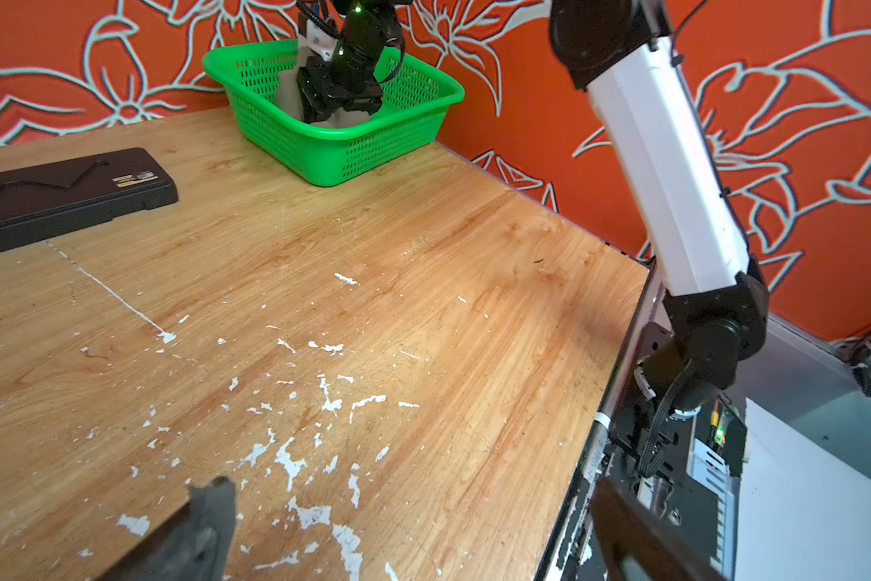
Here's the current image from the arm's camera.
[request] Which way should the end effector shift to line up with the green basket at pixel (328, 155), left or right?
[reply] left
[request] What's the image-vertical offset of the green basket from the gripper's line in the wrist camera, in centimeters? Number only. Count up as positive.
[reply] 3.9
[request] How far past the fingertips, in the pointing direction, is the green basket, in centimeters? Number only.
[reply] 42.9
